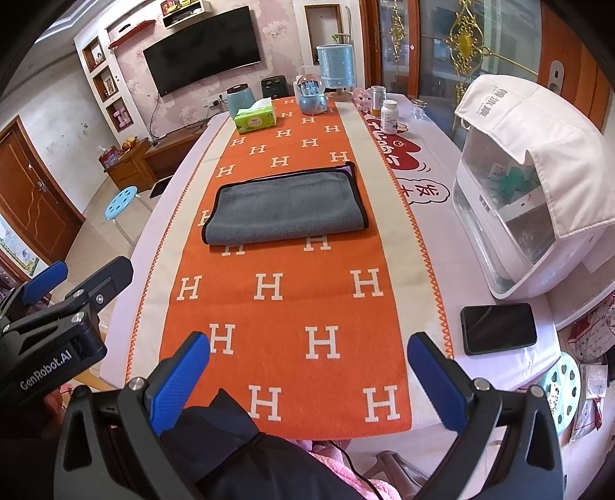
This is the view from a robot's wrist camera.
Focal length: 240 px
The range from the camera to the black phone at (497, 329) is 262 mm.
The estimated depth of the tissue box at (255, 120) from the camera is 664 mm.
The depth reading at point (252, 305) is 349 mm.
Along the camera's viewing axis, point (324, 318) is 325 mm out.
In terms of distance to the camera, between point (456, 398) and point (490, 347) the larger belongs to point (490, 347).
